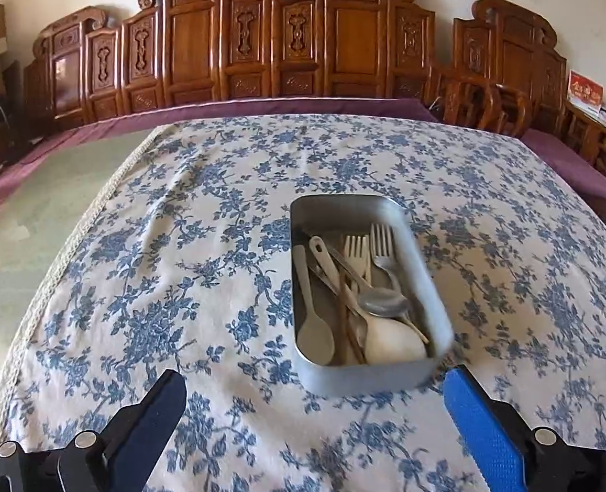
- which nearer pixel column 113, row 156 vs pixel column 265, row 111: pixel column 113, row 156
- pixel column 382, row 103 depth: 120.7 centimeters
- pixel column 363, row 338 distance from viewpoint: 26.2 centimeters
